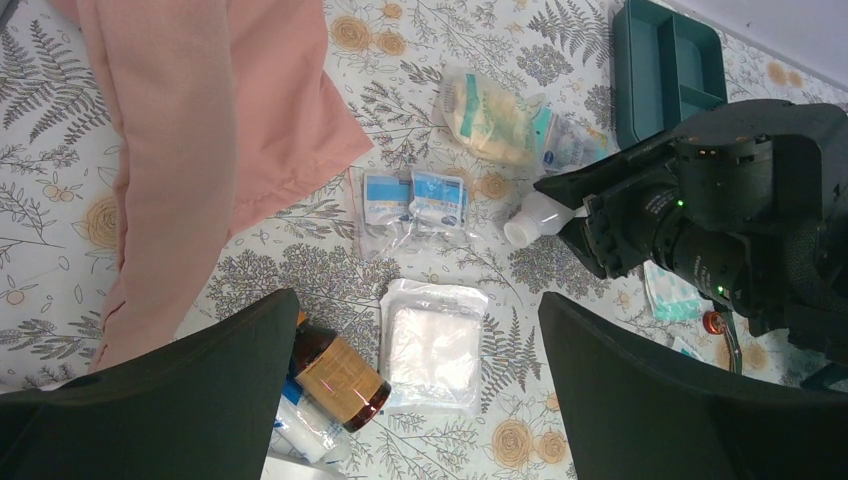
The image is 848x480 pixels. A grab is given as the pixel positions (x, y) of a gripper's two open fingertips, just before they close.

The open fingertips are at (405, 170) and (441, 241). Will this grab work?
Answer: Yes

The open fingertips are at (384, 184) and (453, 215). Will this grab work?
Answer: No

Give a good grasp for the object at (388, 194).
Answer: [[416, 237], [423, 165]]

